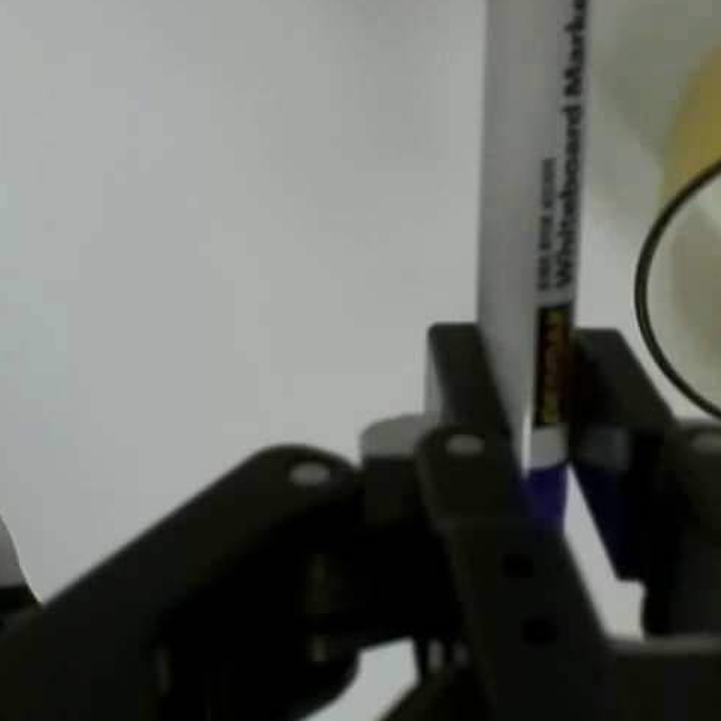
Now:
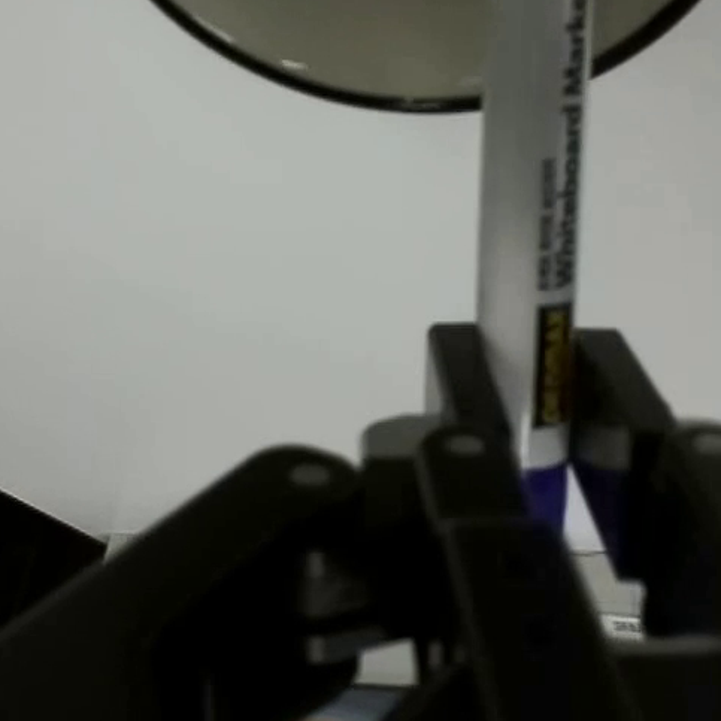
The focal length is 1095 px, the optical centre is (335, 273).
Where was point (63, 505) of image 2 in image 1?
out of view
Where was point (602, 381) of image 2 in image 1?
on the gripper
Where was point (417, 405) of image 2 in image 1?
hidden
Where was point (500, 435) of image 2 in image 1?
on the gripper
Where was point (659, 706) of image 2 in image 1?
on the gripper
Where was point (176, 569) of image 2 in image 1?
on the gripper
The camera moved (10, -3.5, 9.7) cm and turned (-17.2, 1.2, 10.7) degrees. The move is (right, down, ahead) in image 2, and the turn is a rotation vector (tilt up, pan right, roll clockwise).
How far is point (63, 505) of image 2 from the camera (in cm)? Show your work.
Same point in image 1: out of view, so can't triangulate
Depth by eye ≈ 61.4 cm
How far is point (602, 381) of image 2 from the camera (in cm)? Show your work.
Same point in image 1: it moves with the camera, so can't triangulate
Depth by eye ≈ 14.9 cm
